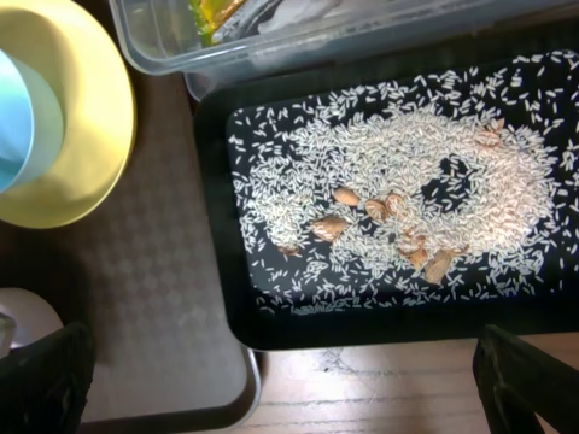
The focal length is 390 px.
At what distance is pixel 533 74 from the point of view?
0.260 meters

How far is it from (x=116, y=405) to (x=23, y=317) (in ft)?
0.388

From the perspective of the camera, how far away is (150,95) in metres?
0.304

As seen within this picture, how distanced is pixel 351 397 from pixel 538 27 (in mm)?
290

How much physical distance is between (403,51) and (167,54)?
6.00 inches

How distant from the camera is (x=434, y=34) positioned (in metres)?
0.252

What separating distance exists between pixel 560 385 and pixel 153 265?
30.4 centimetres

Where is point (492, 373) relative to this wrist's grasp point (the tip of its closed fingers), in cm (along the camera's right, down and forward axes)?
(4.9, 0.1, -0.6)

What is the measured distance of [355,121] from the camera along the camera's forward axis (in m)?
0.282

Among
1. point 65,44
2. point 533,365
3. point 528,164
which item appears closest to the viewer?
point 533,365

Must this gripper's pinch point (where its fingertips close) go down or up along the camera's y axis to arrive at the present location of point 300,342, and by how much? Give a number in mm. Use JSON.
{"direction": "down", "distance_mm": 58}

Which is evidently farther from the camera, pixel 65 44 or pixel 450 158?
pixel 65 44

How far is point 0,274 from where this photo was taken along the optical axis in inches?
13.83

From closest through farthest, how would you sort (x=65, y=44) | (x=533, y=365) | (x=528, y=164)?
1. (x=533, y=365)
2. (x=528, y=164)
3. (x=65, y=44)

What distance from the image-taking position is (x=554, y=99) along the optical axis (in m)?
0.260

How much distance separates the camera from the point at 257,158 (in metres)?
0.298

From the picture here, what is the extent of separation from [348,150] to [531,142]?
12.2cm

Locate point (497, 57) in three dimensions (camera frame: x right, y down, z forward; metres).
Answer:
(0.137, -0.106, 0.260)

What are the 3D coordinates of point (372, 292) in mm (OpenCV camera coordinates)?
(62, 57, 300)

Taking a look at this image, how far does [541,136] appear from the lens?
0.264 m

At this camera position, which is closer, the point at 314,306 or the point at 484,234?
the point at 484,234

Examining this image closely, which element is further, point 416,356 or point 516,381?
point 416,356

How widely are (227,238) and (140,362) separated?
0.145 m

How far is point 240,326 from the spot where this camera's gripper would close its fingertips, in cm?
21.6

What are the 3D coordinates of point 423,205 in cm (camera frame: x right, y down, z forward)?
(9.6, -0.8, 28.3)

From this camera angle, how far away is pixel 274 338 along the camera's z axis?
0.299 metres

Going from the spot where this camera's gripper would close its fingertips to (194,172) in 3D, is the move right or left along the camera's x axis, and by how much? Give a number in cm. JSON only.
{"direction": "left", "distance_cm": 7.2}
